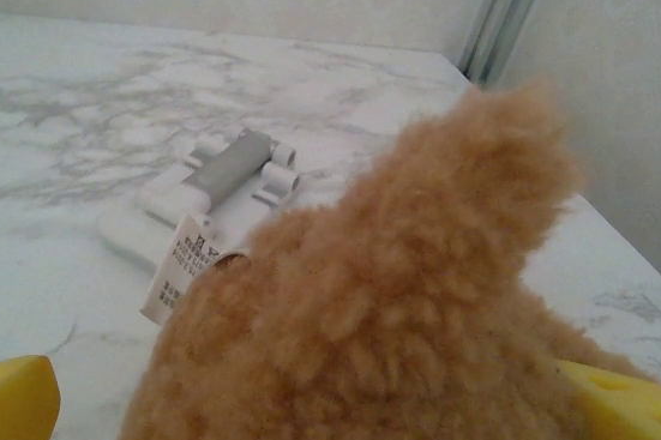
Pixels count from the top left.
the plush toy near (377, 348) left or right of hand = right
